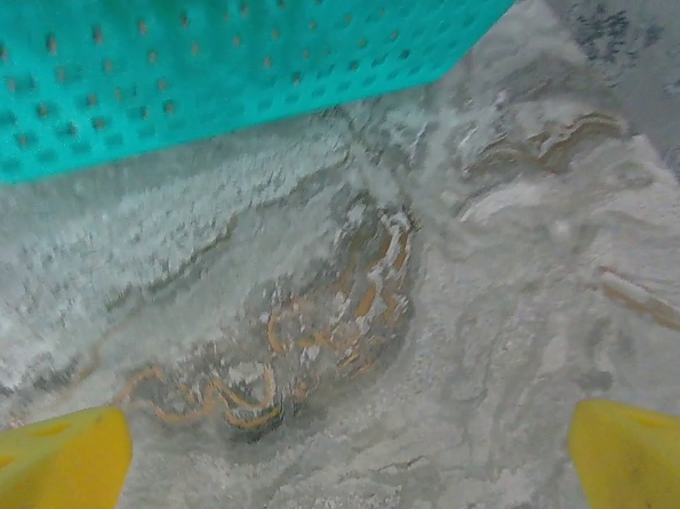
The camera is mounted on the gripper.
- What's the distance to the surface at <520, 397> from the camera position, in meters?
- approx. 0.155 meters
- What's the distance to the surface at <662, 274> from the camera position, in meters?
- approx. 0.182 meters
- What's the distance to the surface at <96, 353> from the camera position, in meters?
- approx. 0.143 meters
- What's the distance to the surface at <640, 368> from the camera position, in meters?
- approx. 0.164 meters
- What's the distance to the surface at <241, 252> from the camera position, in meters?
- approx. 0.162 meters
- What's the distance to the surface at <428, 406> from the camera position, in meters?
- approx. 0.149 meters
